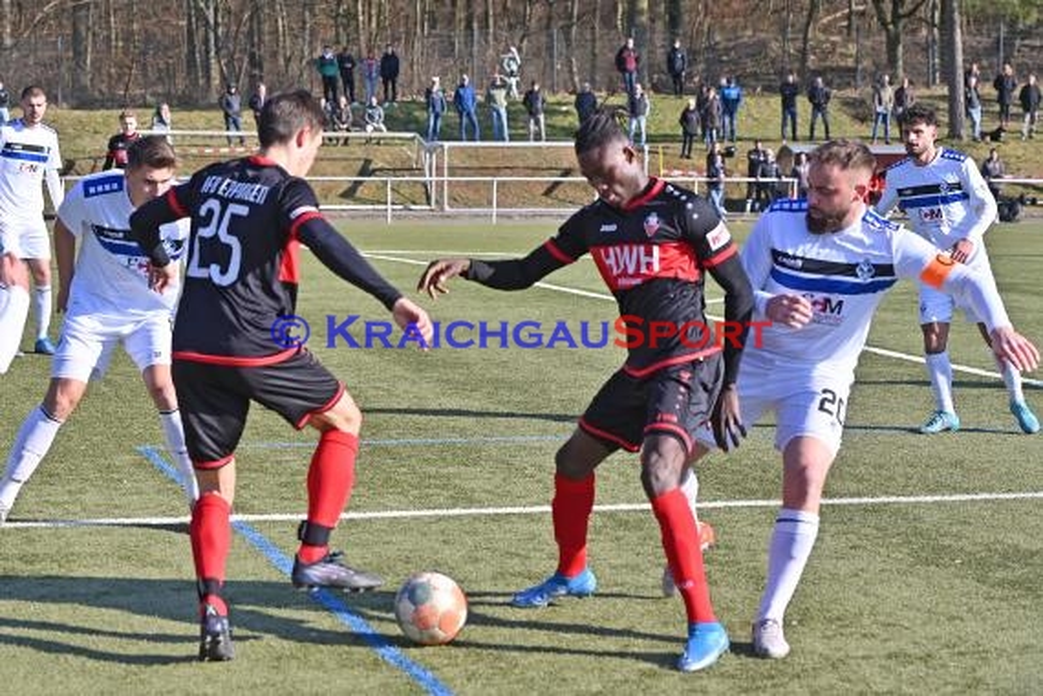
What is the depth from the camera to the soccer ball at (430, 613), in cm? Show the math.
Edge pixels: (393, 607), (467, 607)
Real size across the line of sight ≈ 27.9 cm
Apparent size = 467 - 393 = 74 px
Focal length ≈ 1750 px
Depth = focal length · real size / apparent size = 1750 · 27.9 / 74 = 659.8 cm
